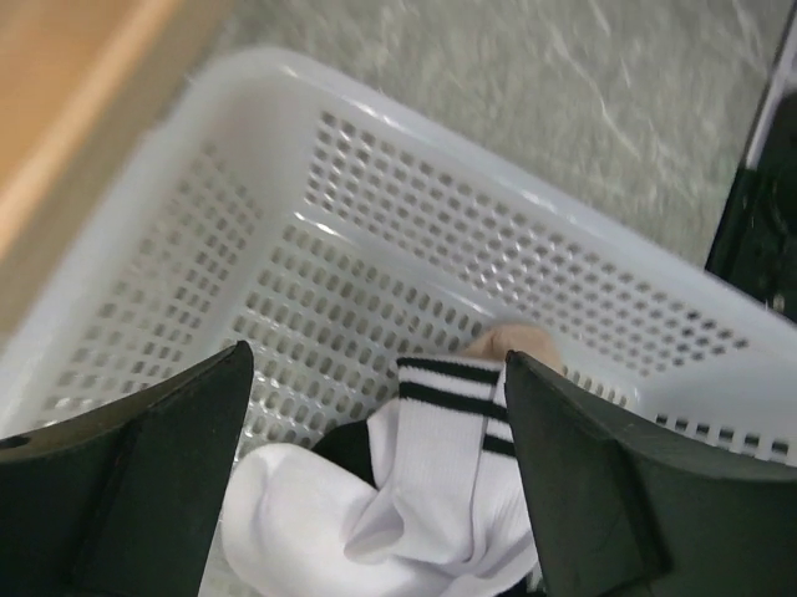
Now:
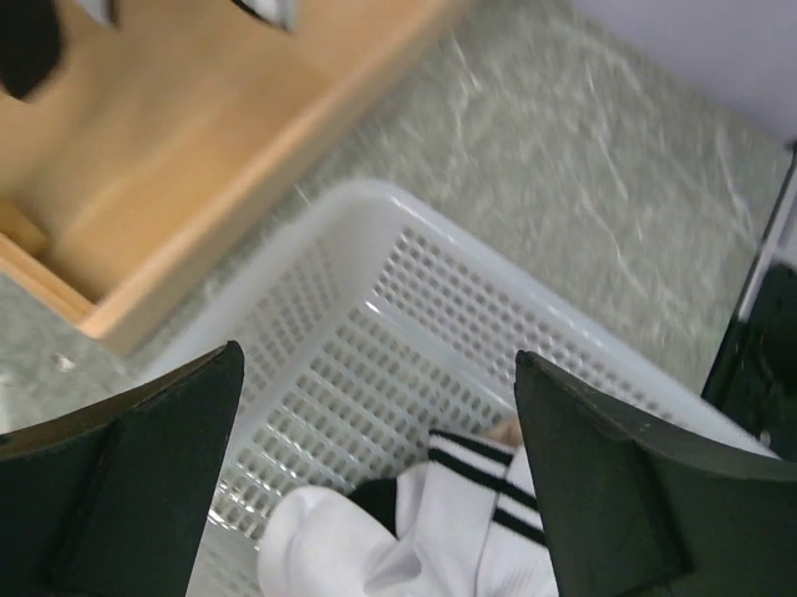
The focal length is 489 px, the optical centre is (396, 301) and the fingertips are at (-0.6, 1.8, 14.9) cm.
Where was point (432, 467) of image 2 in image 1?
[405, 405]
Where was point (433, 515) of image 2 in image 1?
[413, 459]
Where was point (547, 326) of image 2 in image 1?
[524, 218]
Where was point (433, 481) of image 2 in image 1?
[408, 422]
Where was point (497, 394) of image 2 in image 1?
[474, 302]
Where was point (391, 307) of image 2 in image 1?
[332, 217]
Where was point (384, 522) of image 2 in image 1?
[359, 474]
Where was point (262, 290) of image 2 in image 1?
[140, 228]
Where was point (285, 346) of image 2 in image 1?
[205, 287]
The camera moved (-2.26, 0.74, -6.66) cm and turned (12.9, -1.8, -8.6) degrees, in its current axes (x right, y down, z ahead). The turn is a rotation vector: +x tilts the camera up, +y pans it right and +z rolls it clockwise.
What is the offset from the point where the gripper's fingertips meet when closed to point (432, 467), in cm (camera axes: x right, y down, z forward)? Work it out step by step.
Match in image 1: (405, 405)
Lens distortion: small
Without the rotation = (405, 405) rotated by (-12.9, 1.8, 8.6) degrees = (396, 529)
Parallax in y = 529 - 467 = 62 px
Pixels from centre = 529 - 301 = 228 px
Depth = (focal length * move down - pixels from centre * move ahead) / parallax = (489 * 0.74 - 228 * (-6.66)) / 62 = (361.86 - (-1518.48)) / 62 = 1880.34 / 62 = 30.3 cm
Right of the camera = (x - centre x) * depth / focal length = (432 - 396) * 30.3 / 489 = 2.2 cm
Down from the camera = (y - centre y) * depth / focal length = (467 - 301) * 30.3 / 489 = 10.3 cm
From the fingertips = (right, down, depth) - fingertips = (2.2, 10.3, 30.3) - (-0.6, 1.8, 14.9) = (2.8, 8.5, 15.4) cm
If I closed now, would that point be between the fingertips? no
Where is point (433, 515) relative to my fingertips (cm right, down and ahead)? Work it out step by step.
Match in image 1: (413, 459)
Lens distortion: small
Without the rotation = (413, 459) rotated by (-12.9, 1.8, 8.6) degrees = (396, 594)
Parallax in y = 594 - 515 = 79 px
Pixels from centre = 594 - 301 = 293 px
Depth = (focal length * move down - pixels from centre * move ahead) / parallax = (489 * 0.74 - 293 * (-6.66)) / 79 = (361.86 - (-1951.38)) / 79 = 2313.24 / 79 = 29.3 cm
Right of the camera = (x - centre x) * depth / focal length = (433 - 396) * 29.3 / 489 = 2.2 cm
Down from the camera = (y - centre y) * depth / focal length = (515 - 301) * 29.3 / 489 = 12.8 cm
From the fingertips = (right, down, depth) - fingertips = (2.2, 12.8, 29.3) - (-0.6, 1.8, 14.9) = (2.8, 11.0, 14.4) cm
If I closed now, would that point be between the fingertips? no
